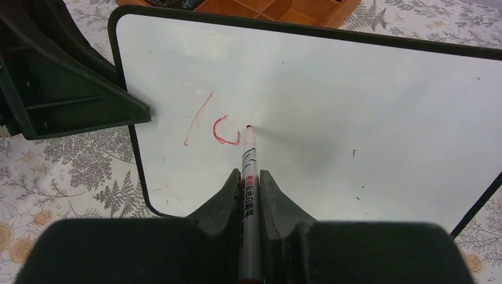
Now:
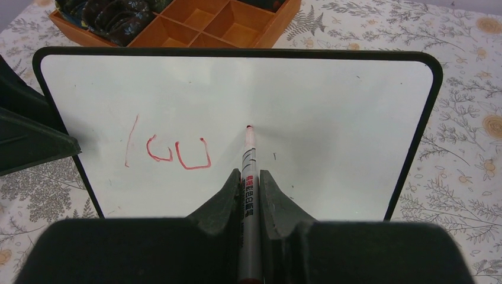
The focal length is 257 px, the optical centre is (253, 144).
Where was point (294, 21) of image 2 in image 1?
[354, 14]
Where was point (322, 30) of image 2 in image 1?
[384, 26]
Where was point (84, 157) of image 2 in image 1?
[141, 129]
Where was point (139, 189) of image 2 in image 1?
[194, 169]
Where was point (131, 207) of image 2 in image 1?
[180, 187]
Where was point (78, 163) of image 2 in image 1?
[133, 134]
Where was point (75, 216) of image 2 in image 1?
[115, 187]
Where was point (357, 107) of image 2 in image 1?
[462, 112]
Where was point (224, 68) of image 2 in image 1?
[323, 51]
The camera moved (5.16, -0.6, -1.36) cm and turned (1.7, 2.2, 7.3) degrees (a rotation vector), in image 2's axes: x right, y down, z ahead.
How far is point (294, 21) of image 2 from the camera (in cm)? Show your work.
Same point in image 1: (354, 14)
Lens distortion: small
Corrected for the turn = (354, 14) rotated by (-1.7, -2.2, -7.3) degrees = (325, 14)
Shift in x = 325 − 294 = 31 px
Pixels from centre = 325 − 253 = 72 px
Depth = (focal length × move right − pixels from centre × move ahead) / shift = (257 × 5.16 − 72 × (-1.36)) / 31 = (1326.12 − (-97.92)) / 31 = 1424.04 / 31 = 45.9 cm
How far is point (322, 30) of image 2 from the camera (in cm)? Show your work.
Same point in image 1: (384, 26)
Lens distortion: small
Corrected for the turn = (384, 26) rotated by (-1.7, -2.2, -7.3) degrees = (355, 23)
Shift in x = 355 − 322 = 33 px
Pixels from centre = 355 − 253 = 102 px
Depth = (focal length × move right − pixels from centre × move ahead) / shift = (257 × 5.16 − 102 × (-1.36)) / 33 = (1326.12 − (-138.72)) / 33 = 1464.84 / 33 = 44.4 cm
